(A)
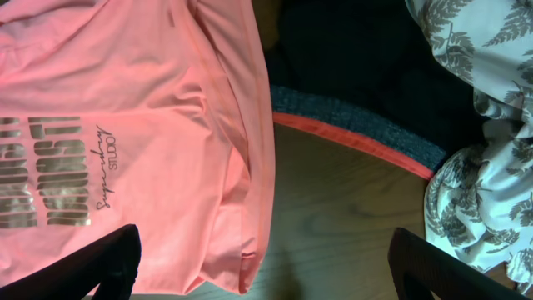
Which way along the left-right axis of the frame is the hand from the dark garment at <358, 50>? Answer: left
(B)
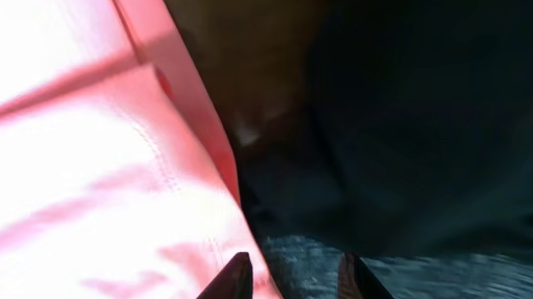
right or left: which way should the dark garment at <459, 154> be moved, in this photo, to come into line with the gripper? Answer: left
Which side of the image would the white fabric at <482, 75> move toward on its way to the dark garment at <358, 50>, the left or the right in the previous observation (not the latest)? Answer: left
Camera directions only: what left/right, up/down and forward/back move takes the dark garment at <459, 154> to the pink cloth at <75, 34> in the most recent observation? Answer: 13.3 cm left, 4.2 cm up, 0.4 cm forward
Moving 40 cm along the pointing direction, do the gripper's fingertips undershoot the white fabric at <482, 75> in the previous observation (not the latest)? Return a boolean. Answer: false
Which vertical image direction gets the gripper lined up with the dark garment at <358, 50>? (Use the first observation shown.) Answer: up
